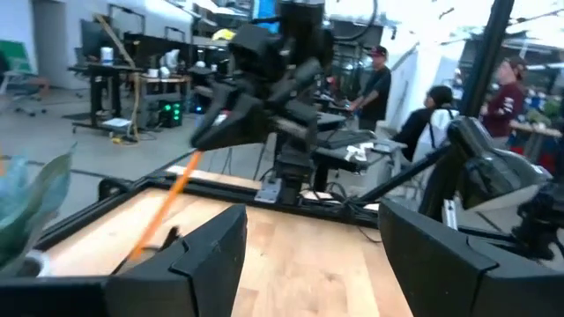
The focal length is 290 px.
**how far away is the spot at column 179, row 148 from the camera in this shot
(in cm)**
About 392.6 cm

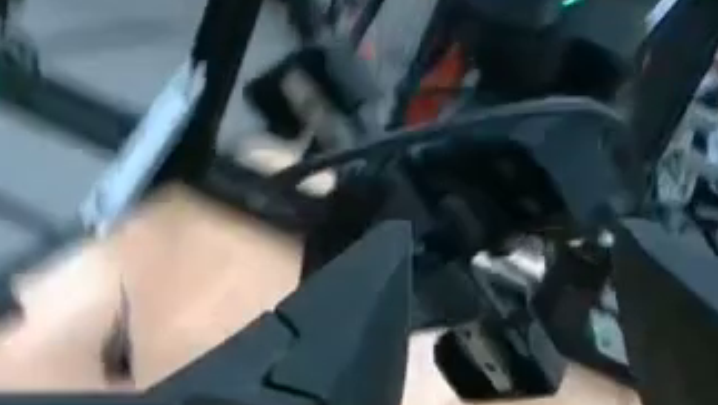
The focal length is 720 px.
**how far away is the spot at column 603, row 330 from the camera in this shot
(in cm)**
About 61.8 cm

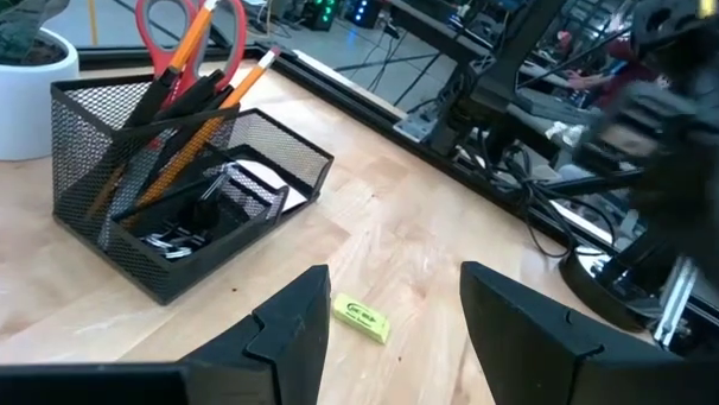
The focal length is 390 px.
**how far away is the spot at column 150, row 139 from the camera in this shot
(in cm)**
About 23.1 cm

